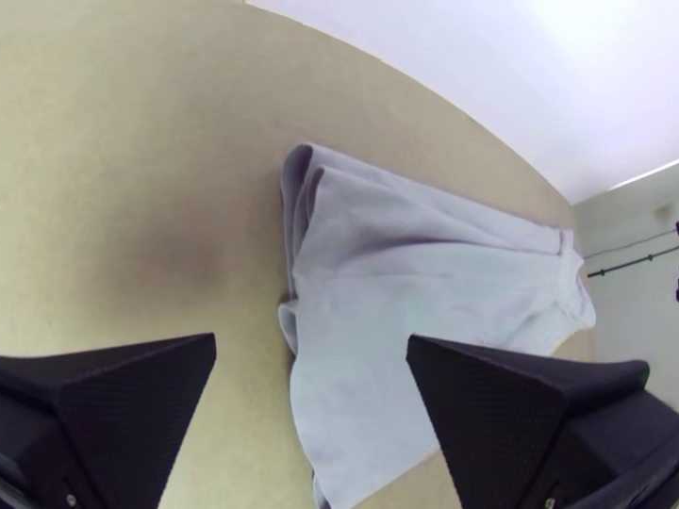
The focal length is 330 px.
Need the closer of pixel [282, 392] and pixel [179, 373] to the camera.
[1] pixel [282, 392]
[2] pixel [179, 373]
[2] pixel [179, 373]
How far off is pixel [463, 105] from pixel [399, 490]?
[1] 0.455 metres
[2] 0.221 metres
[1] 0.455 metres
depth of pixel [357, 293]
[1] 0.190 metres
[2] 0.338 metres
[1] 0.190 metres
Please report how much more distance separates the camera from pixel [463, 105] than from pixel [399, 490].
[1] 1.048 metres
[2] 0.220 metres
[3] 2.287 metres
[4] 0.481 metres
[2] 0.220 metres
Distance of pixel [66, 101] from camera < 0.07 metres?
[1] No
[2] Yes
[1] No
